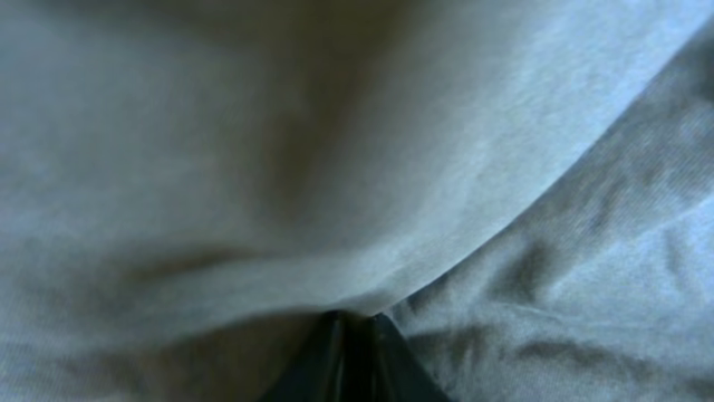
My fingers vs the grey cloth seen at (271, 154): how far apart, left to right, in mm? 21 millimeters to the left
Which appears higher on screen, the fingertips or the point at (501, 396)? the fingertips
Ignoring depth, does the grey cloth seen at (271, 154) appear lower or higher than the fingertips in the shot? higher
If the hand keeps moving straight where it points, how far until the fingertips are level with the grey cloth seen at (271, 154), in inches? 0.7 inches
